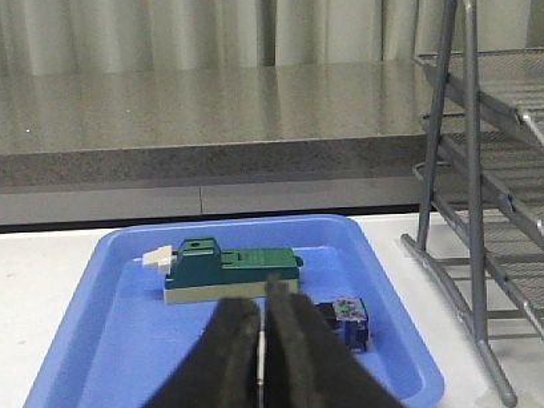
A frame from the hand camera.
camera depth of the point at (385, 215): 0.765 m.
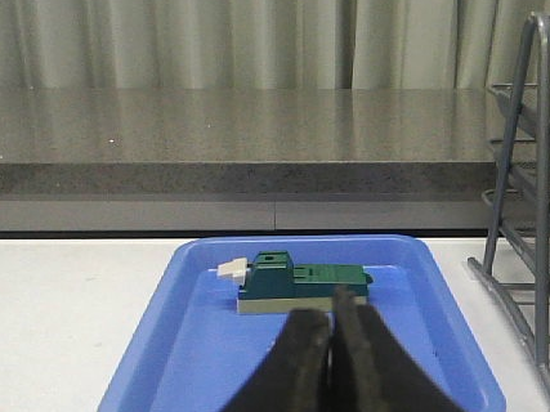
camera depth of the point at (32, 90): 1.335 m.
